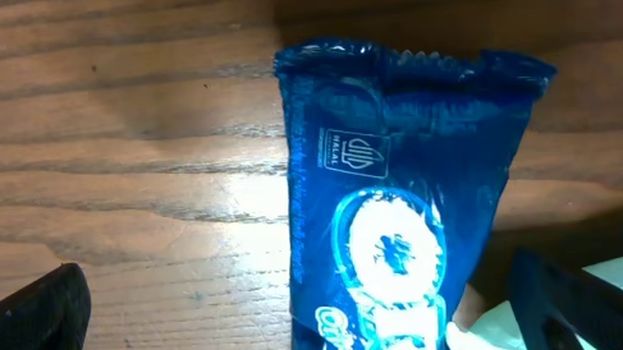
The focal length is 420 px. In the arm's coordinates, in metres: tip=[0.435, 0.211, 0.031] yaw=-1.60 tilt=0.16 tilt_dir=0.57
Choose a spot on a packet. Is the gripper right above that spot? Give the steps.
Packet: at (395, 229)
Where the gripper would land: (293, 247)
Offset right in the image ≈ 0.026 m
Offset up in the image ≈ 0.011 m
Image right, in the arm's axes = (cos(yaw), sin(yaw)) = (cos(-1.60), sin(-1.60)) = (-0.029, -1.000)
Image up, in the arm's axes = (-sin(yaw), cos(yaw)) = (1.000, -0.029)
Move = offset right · image right + offset up · image up = 0.026 · (-0.029, -1.000) + 0.011 · (1.000, -0.029) = (0.010, -0.026) m
Target = tip + move = (0.435, 0.211) + (0.010, -0.026) = (0.445, 0.185) m
Distance to move = √(0.010² + (-0.026)²) = 0.028 m
Lined up (within 0.02 m)? 0.028 ≥ 0.02, so no
